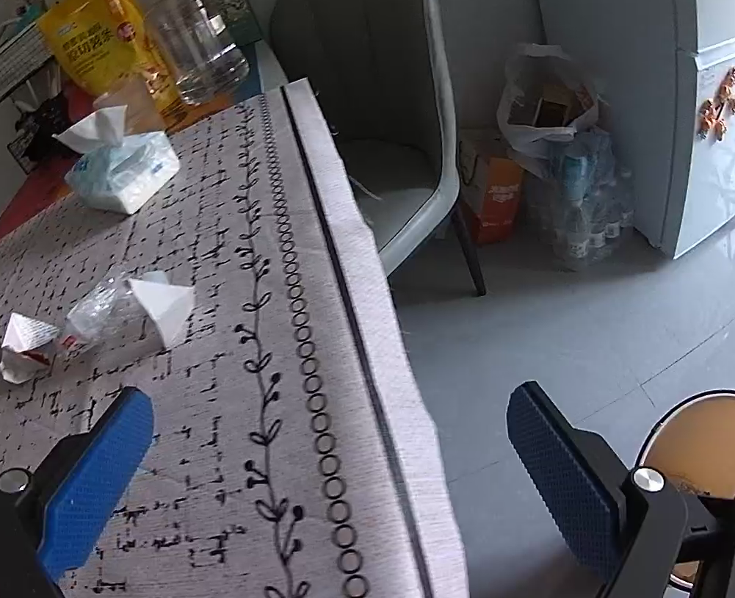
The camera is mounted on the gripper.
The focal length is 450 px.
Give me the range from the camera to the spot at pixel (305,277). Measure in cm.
28.6
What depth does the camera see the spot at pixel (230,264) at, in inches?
12.5
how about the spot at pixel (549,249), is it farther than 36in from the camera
yes
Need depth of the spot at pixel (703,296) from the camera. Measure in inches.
36.5
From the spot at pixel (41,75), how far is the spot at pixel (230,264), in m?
0.839
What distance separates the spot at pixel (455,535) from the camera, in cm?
18.6
